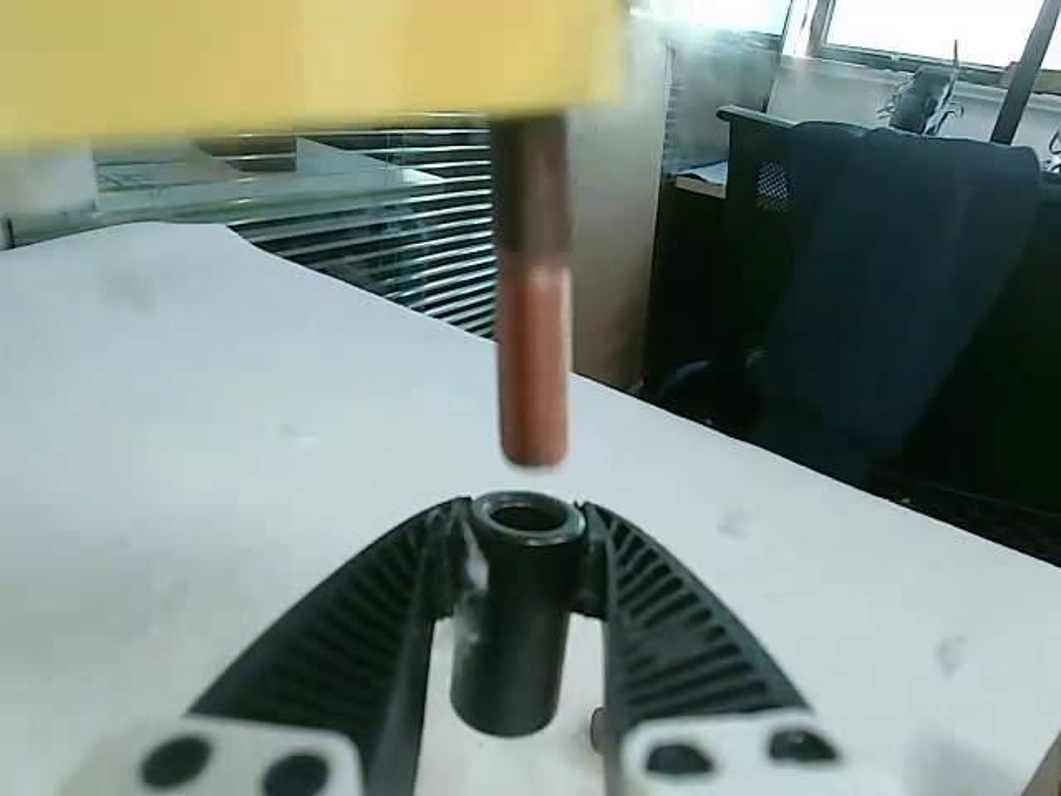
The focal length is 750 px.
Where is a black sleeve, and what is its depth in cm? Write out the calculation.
Position in the image: (518, 624)
Endpoints: (509, 737), (529, 491)
Apparent size = √((529 − 509)² + (737 − 491)²) = 247 px
Real size ≈ 4.2 cm
Depth = focal length × real size / apparent size = 750 × 4.2 / 247 = 12.8 cm
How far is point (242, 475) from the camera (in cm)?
37.8
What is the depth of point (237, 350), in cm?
50.1
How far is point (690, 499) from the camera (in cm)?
41.2
